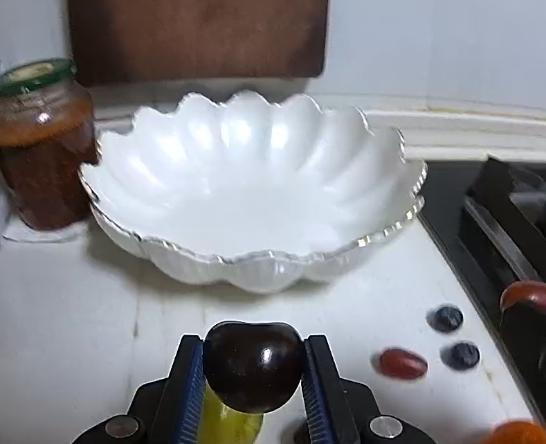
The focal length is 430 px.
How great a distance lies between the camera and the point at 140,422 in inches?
2.95

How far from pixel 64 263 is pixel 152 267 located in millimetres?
80

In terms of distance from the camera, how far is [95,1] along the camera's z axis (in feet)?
1.163

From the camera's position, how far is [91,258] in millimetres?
333

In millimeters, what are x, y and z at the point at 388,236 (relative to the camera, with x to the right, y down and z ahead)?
(75, 9, 270)

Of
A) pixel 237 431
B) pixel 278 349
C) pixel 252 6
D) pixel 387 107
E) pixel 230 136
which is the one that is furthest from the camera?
pixel 387 107

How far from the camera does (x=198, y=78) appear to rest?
42.1cm

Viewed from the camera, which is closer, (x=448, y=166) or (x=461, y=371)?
(x=461, y=371)

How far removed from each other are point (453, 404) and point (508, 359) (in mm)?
62

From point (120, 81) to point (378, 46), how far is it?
0.292 m

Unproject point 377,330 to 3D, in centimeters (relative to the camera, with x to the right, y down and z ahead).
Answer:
(7.3, 7.5, 28.3)

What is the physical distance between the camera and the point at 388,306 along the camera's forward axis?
0.302 meters

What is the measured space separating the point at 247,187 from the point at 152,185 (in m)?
0.092

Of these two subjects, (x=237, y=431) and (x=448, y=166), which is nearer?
(x=237, y=431)

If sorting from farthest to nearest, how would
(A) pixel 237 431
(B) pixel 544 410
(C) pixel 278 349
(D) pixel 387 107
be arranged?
(D) pixel 387 107
(B) pixel 544 410
(A) pixel 237 431
(C) pixel 278 349

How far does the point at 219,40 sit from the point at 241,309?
268 mm

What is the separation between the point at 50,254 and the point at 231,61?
25.9 cm

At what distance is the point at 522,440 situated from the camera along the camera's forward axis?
17.5 centimetres

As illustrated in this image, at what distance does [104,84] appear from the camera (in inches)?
16.06

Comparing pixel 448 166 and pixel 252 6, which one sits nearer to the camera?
pixel 252 6

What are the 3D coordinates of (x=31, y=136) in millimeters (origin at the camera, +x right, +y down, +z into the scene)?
(-192, -70, 296)

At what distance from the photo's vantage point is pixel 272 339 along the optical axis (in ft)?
0.367

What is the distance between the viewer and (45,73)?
297 mm
